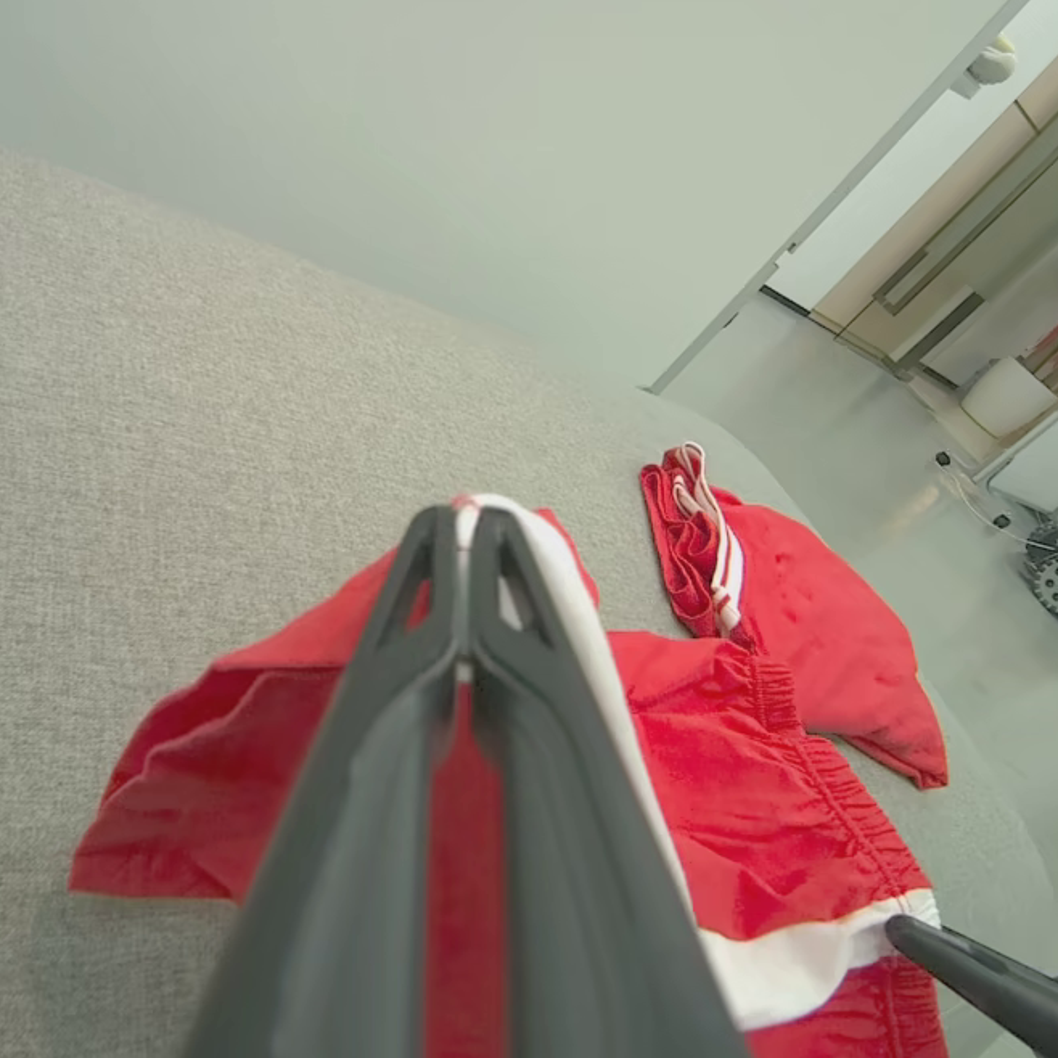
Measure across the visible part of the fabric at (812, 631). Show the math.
Actual span ≈ 22.2 cm
Endpoints: (643, 491), (942, 739)
Span in pixels = √((942 - 643)² + (739 - 491)²) = 388 px
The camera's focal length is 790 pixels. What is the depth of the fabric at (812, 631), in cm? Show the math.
Depth = focal length · actual span / span in pixels = 790 · 22.2 / 388 = 45.2 cm
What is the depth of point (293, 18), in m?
0.640
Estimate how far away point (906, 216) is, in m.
3.382
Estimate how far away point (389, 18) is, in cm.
66.0
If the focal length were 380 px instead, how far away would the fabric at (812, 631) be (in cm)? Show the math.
Depth = focal length · actual span / span in pixels = 380 · 22.2 / 388 = 21.7 cm
